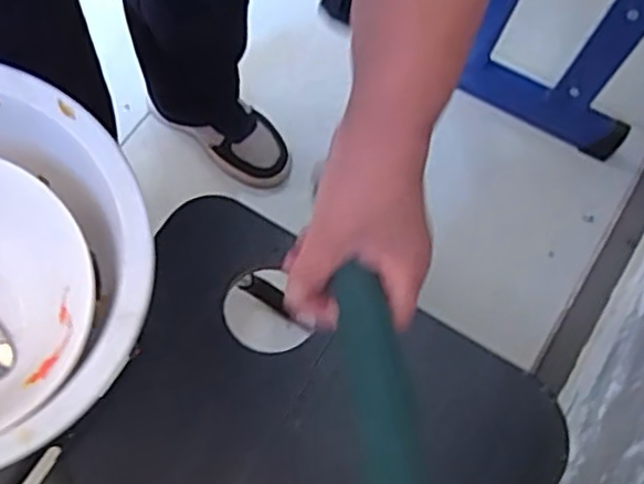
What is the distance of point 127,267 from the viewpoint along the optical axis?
0.35m

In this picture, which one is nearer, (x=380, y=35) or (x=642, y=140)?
(x=380, y=35)

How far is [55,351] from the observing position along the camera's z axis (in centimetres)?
33.6

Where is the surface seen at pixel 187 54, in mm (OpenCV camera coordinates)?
(-156, -211, 820)

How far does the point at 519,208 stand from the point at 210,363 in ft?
1.89

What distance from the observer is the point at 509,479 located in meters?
0.56

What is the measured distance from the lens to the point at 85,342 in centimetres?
33.1

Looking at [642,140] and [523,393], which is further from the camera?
[642,140]

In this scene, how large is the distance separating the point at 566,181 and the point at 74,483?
752 millimetres

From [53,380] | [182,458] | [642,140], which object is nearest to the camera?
[53,380]

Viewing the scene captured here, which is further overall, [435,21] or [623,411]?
[623,411]

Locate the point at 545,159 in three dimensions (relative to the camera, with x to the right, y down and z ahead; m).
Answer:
(0.294, -0.105, 1.022)

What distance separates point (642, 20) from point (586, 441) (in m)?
0.47

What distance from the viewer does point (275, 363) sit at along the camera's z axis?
55.9cm

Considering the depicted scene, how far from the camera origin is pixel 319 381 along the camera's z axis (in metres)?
0.55

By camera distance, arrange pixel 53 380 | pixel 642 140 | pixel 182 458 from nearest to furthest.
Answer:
pixel 53 380, pixel 182 458, pixel 642 140

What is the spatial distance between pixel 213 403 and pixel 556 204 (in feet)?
1.99

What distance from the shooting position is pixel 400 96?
0.33 m

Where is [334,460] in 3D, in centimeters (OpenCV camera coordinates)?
(0.9, 17.1, 54.0)

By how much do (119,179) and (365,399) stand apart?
27.7 cm

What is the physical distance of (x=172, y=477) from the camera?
53.0 centimetres

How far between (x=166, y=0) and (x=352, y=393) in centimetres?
43.7

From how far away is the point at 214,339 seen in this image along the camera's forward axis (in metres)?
0.57
